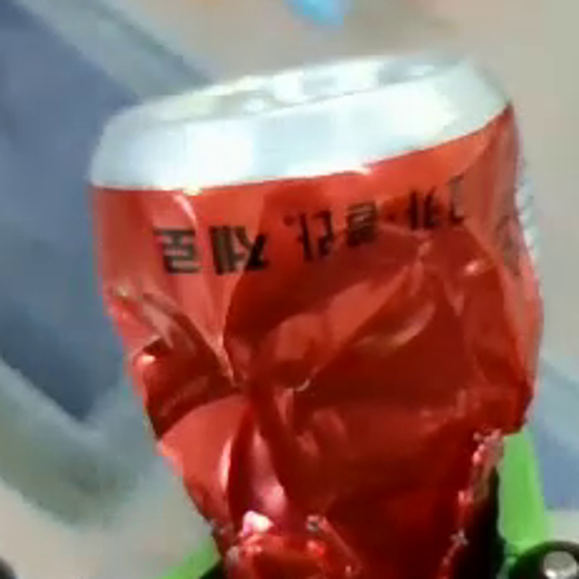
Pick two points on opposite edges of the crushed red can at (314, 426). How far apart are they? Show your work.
Physical size ≈ 4.4 cm
Edge pixels: (161, 447), (529, 398)
Size in the image = √((529 − 161)² + (447 − 398)²) = 371 px
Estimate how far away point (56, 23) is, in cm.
47.4
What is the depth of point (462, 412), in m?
0.103
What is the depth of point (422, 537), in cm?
10.4
